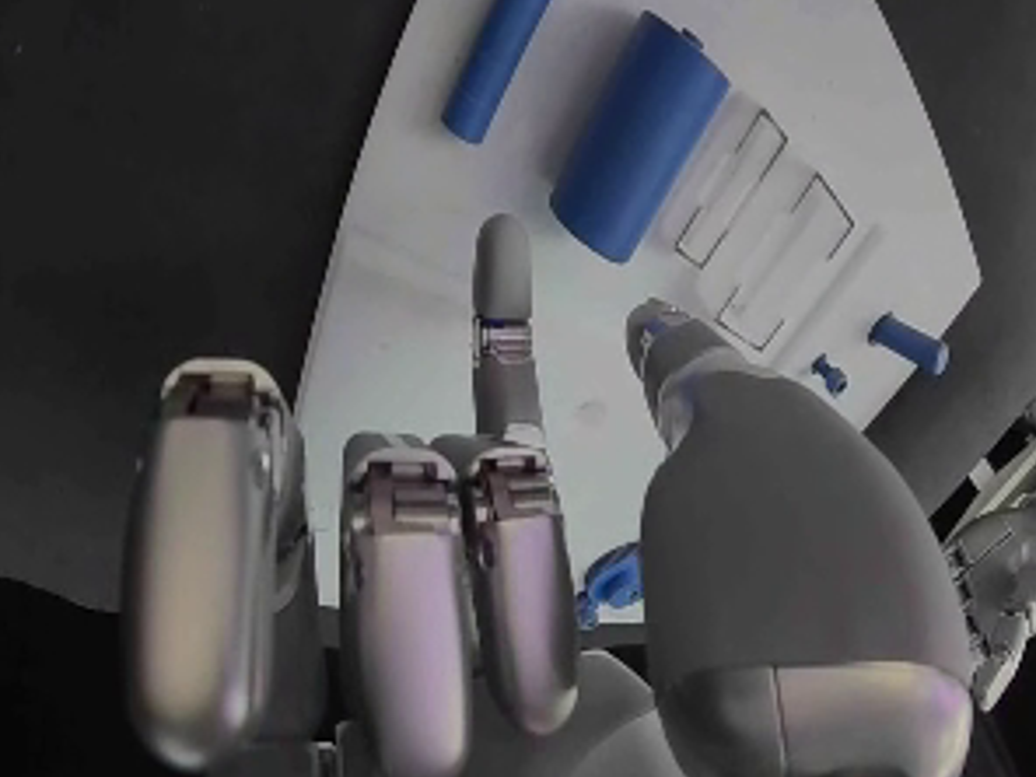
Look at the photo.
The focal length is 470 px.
Could you tell me whether the thick blue cylinder near <659, 92> would fit into a gap 0.07 metres wide?
Options: Yes | No
Yes
